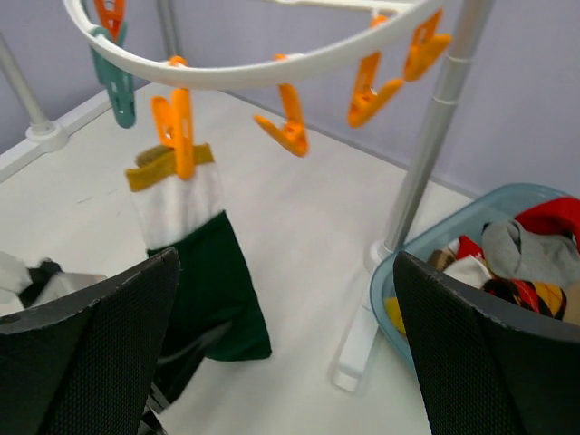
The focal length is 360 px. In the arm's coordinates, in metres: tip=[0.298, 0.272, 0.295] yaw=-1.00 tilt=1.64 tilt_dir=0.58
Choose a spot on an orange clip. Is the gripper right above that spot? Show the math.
Orange clip: pixel (178, 128)
Where the gripper would land: (278, 429)
Error right in the picture: about -0.070 m
Error up in the picture: about 0.108 m
Picture right, in the arm's axes = (cos(yaw), sin(yaw)) = (cos(-1.00), sin(-1.00)) = (0.540, -0.841)
Picture up, in the arm's axes = (-sin(yaw), cos(yaw)) = (0.841, 0.540)
Move = error right * picture right + error up * picture up = -0.070 * (0.540, -0.841) + 0.108 * (0.841, 0.540) = (0.053, 0.117) m
Target = tip + move = (0.298, 0.272) + (0.053, 0.117) = (0.351, 0.389) m
Length of the move = sqrt(0.053^2 + 0.117^2) = 0.128 m
Lined up (within 0.02 m)? 0.128 >= 0.02, so no
